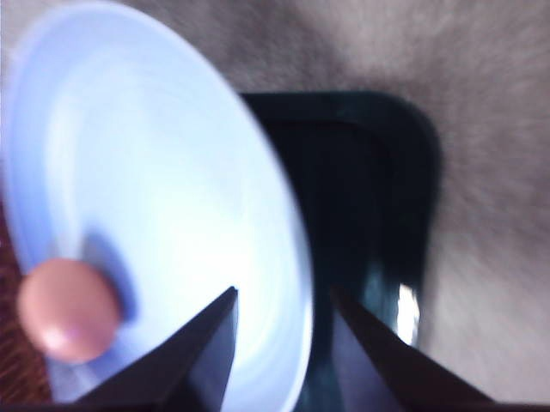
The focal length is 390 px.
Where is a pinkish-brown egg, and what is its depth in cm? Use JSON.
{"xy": [67, 304], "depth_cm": 19.7}
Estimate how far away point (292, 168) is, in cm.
14.2
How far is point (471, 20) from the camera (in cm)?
10.6
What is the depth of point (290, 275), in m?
0.146
